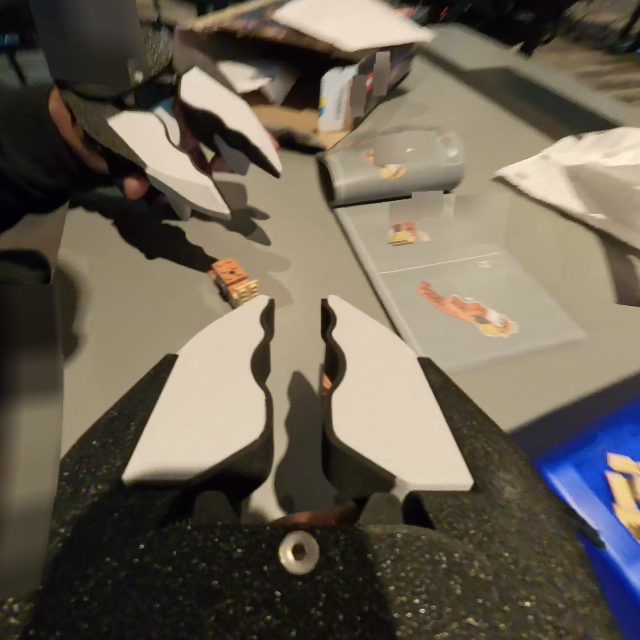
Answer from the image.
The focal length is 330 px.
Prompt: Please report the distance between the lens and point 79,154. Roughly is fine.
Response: 25 cm.

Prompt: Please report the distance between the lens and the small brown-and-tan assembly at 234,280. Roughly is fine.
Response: 23 cm.

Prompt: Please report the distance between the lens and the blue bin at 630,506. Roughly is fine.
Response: 18 cm.

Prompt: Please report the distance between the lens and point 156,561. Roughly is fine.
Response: 5 cm.

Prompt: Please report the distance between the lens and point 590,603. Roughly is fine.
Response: 5 cm.

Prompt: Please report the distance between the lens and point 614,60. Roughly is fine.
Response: 348 cm.

